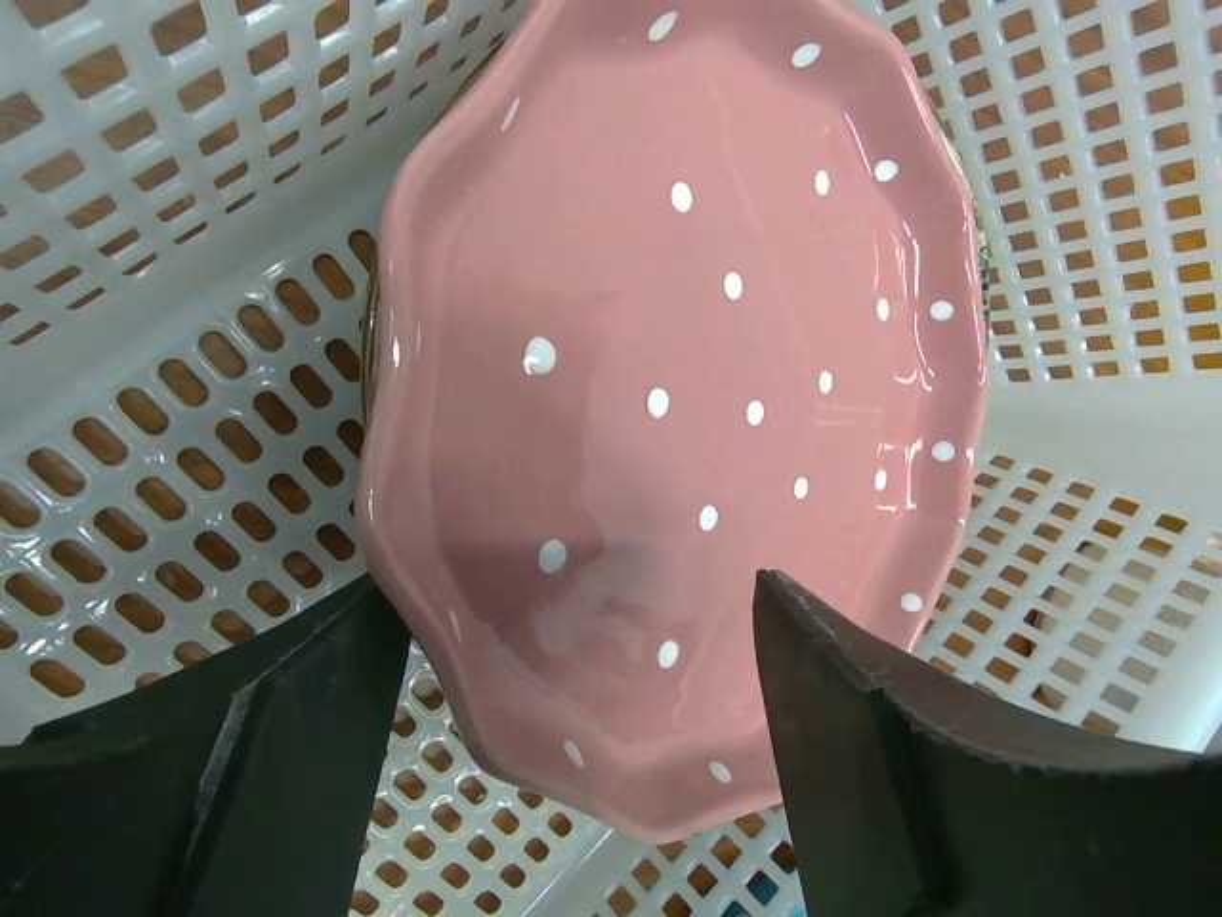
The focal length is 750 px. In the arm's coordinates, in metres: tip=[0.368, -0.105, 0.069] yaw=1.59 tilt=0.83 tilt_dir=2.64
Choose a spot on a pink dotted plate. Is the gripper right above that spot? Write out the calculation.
Pink dotted plate: at (680, 329)
Spot straight below the gripper: (564, 576)
Gap right in the picture ≈ 0.033 m
Gap up in the picture ≈ 0.051 m
Picture right, in the arm's axes = (cos(yaw), sin(yaw)) = (cos(1.59), sin(1.59)) = (-0.019, 1.000)
Picture up, in the arm's axes = (-sin(yaw), cos(yaw)) = (-1.000, -0.019)
Move = gap right · picture right + gap up · picture up = 0.033 · (-0.019, 1.000) + 0.051 · (-1.000, -0.019) = (-0.052, 0.032) m
Target = tip + move = (0.368, -0.105) + (-0.052, 0.032) = (0.316, -0.073) m
Length of the move = √((-0.052)² + 0.032²) = 0.061 m
Lined up (within 0.02 m)? 0.061 ≥ 0.02, so no
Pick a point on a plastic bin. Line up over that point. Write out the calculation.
Plastic bin: at (201, 157)
Spot straight below the gripper: (564, 576)
Gap right in the picture ≈ -0.063 m
Gap up in the picture ≈ 0.074 m
Picture right, in the arm's axes = (cos(yaw), sin(yaw)) = (cos(1.59), sin(1.59)) = (-0.019, 1.000)
Picture up, in the arm's axes = (-sin(yaw), cos(yaw)) = (-1.000, -0.019)
Move = gap right · picture right + gap up · picture up = -0.063 · (-0.019, 1.000) + 0.074 · (-1.000, -0.019) = (-0.073, -0.064) m
Target = tip + move = (0.368, -0.105) + (-0.073, -0.064) = (0.295, -0.169) m
Length of the move = √((-0.073)² + (-0.064)²) = 0.097 m
Already lined up (within 0.02 m)? 0.097 ≥ 0.02, so no
